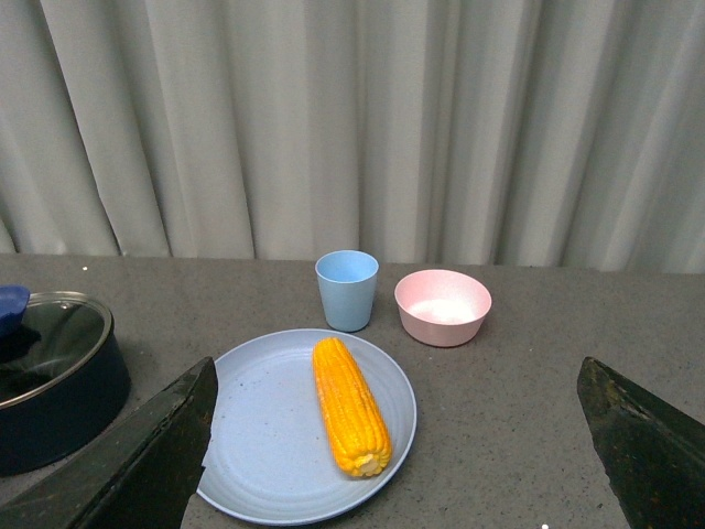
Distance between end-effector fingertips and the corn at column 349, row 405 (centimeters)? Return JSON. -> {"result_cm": 30.7}
